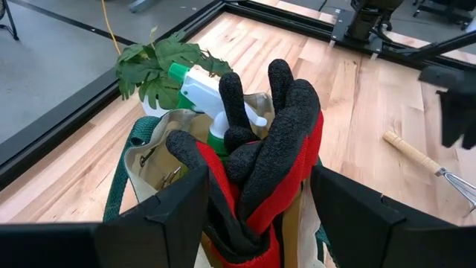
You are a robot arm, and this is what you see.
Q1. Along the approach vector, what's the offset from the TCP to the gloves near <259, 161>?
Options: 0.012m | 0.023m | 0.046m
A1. 0.046m

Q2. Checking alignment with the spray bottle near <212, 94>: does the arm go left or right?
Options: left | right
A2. left

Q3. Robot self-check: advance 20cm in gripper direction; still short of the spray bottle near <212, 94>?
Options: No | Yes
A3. No

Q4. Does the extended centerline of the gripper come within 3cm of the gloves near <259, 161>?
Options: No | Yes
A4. Yes

